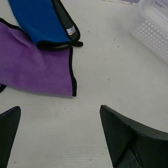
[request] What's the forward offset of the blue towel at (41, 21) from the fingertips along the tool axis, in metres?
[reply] 0.331
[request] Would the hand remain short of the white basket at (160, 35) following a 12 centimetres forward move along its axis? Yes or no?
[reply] Yes
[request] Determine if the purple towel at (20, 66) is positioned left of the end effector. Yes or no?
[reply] Yes
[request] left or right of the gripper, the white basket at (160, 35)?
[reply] right
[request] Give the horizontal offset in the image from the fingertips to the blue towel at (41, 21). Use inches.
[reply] left: 2.7
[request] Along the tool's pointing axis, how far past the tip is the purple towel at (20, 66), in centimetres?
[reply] 19.0
